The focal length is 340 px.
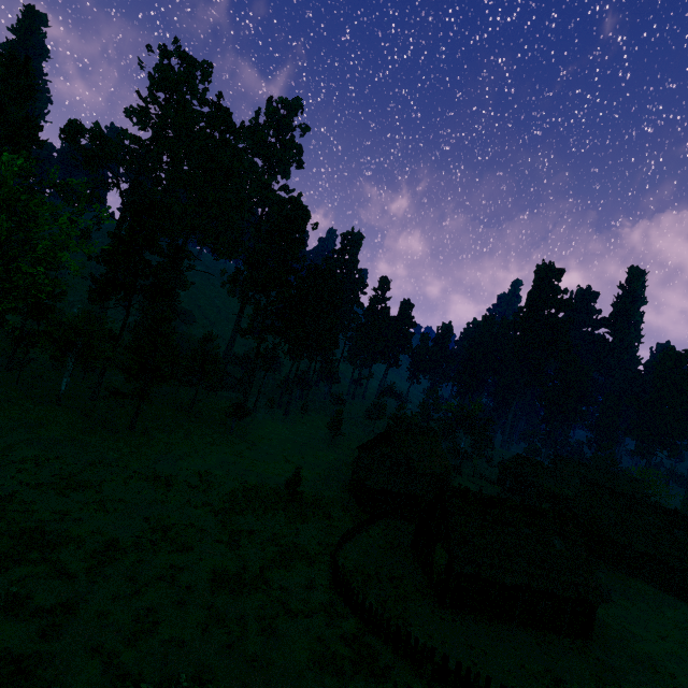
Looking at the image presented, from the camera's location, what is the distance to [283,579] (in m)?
22.0

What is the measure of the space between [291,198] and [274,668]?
172 ft

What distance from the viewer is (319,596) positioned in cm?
2072

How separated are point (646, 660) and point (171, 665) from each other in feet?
107

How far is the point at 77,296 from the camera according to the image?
74.7 metres

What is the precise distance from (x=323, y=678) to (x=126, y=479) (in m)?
23.6

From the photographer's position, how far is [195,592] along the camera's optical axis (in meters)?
19.4

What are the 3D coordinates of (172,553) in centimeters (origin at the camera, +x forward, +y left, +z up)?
(2242, 1118, -1363)

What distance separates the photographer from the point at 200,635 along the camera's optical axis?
54.7ft

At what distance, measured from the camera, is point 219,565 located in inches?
880

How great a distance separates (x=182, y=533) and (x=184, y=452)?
1576cm

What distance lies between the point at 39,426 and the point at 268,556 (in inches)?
1006

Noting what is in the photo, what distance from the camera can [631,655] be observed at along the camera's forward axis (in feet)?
83.9

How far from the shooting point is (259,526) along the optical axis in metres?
28.3

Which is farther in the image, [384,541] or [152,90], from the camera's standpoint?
[152,90]

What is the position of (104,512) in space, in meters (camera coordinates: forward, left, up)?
(24.62, 17.12, -12.04)

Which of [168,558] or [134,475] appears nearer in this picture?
[168,558]

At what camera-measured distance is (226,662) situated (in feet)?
51.2

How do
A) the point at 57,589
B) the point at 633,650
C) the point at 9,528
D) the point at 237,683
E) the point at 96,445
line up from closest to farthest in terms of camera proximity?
the point at 237,683 → the point at 57,589 → the point at 9,528 → the point at 633,650 → the point at 96,445

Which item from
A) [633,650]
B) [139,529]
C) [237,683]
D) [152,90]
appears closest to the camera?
[237,683]

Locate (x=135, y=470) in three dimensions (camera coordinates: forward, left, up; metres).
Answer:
(32.09, 19.41, -11.78)

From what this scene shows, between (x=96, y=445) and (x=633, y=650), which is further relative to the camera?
(x=96, y=445)

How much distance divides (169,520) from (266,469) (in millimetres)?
14996
